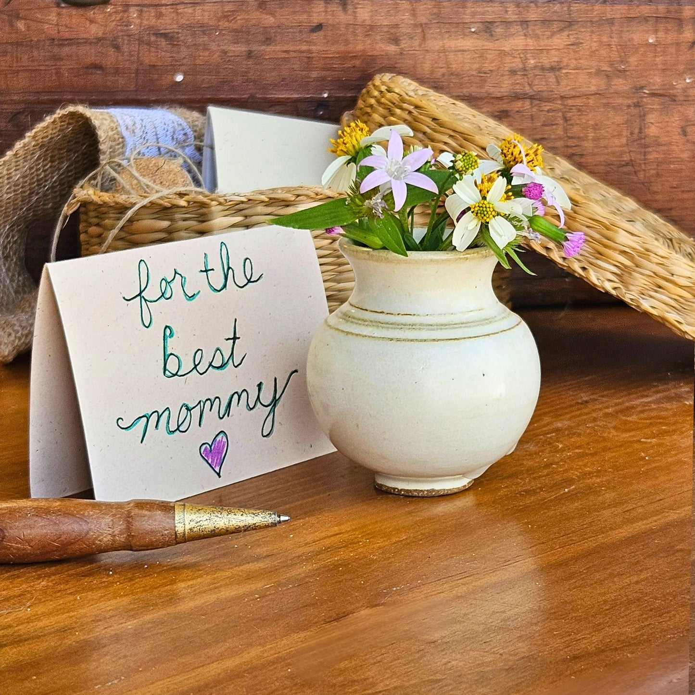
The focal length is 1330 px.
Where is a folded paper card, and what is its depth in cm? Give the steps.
Location: (176, 366)
Edges: (30, 443), (322, 287)
Span in pixels = √((322 - 30)² + (443 - 287)²) = 331 px
Actual span ≈ 9.7 cm
Depth = focal length × actual span / span in pixels = 1330 × 9.7 / 331 = 39.0 cm
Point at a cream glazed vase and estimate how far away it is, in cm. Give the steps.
Location: (423, 369)
Edges: (409, 254), (438, 494)
Span in pixels = √((438 - 409)² + (494 - 254)²) = 242 px
Actual span ≈ 6.8 cm
Depth = focal length × actual span / span in pixels = 1330 × 6.8 / 242 = 37.4 cm
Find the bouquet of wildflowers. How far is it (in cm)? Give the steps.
Location: (440, 187)
Edges: (276, 219), (568, 206)
Span in pixels = √((568 - 276)² + (219 - 206)²) = 292 px
Actual span ≈ 8.1 cm
Depth = focal length × actual span / span in pixels = 1330 × 8.1 / 292 = 36.9 cm
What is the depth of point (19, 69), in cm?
57.0
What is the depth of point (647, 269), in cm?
45.8
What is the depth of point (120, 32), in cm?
57.9
